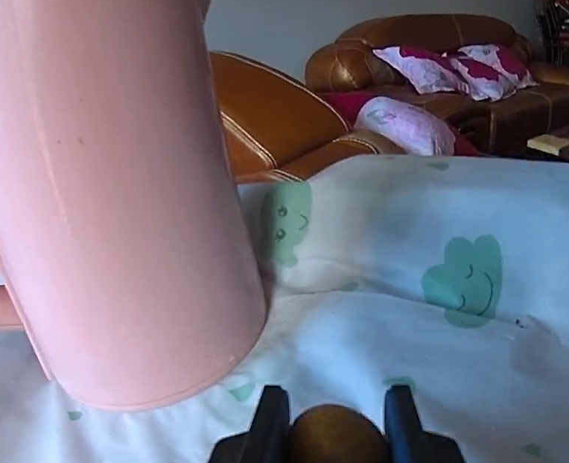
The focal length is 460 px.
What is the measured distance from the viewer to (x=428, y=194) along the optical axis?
25.0 centimetres

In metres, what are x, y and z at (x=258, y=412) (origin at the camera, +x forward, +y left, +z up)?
(0.102, 0.007, -0.043)

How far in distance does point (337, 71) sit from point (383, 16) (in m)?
0.76

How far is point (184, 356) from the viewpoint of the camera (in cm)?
20.6

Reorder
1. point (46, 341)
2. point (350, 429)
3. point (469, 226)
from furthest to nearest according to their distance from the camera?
point (469, 226) → point (46, 341) → point (350, 429)

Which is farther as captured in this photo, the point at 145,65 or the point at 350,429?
the point at 145,65

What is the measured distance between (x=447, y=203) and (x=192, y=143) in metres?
0.14

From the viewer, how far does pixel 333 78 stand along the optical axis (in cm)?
234.5

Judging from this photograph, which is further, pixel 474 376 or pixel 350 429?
pixel 474 376

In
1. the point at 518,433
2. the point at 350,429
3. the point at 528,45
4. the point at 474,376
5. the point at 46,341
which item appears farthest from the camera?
the point at 528,45

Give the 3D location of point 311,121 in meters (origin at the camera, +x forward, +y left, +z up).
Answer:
(1.070, -0.061, 0.264)

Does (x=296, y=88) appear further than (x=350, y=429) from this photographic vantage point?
Yes

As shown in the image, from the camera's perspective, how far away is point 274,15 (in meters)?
2.31

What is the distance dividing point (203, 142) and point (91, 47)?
6.9 centimetres

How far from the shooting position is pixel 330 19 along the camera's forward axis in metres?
2.50

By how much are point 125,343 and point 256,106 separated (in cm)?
93.5

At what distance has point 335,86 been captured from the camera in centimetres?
234.7

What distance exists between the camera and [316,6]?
2429 millimetres

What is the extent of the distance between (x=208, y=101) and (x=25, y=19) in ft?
0.31

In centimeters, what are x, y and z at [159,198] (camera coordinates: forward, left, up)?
(18.5, 5.2, 1.4)

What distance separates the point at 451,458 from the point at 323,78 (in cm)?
249.0

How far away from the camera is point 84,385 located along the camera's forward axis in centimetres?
20.5

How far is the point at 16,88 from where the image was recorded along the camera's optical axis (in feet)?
0.48
